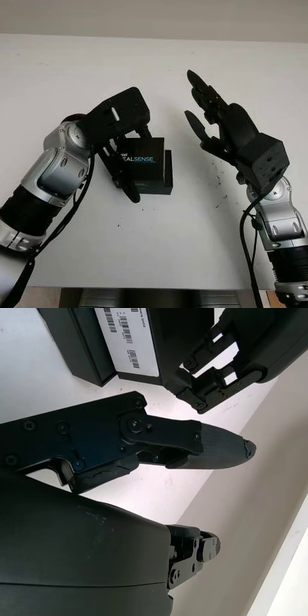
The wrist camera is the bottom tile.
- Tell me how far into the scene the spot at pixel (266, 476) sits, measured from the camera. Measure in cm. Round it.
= 77
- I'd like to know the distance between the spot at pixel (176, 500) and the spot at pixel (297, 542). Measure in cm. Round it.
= 29
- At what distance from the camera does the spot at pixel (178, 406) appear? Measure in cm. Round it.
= 39
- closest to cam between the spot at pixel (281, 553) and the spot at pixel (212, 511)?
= spot at pixel (281, 553)
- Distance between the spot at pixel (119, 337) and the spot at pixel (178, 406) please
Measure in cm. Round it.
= 23
